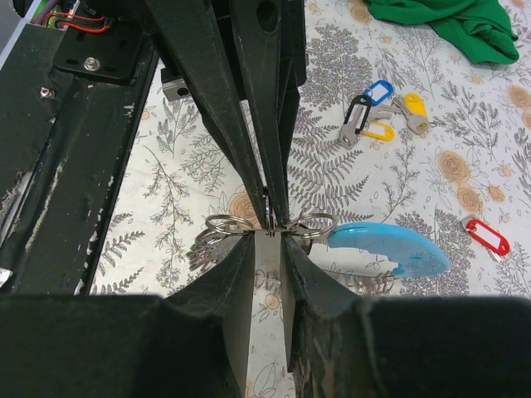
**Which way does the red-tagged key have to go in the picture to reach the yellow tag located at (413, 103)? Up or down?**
up

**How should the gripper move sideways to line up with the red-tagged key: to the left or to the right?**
right

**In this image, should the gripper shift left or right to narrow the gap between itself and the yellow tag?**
right

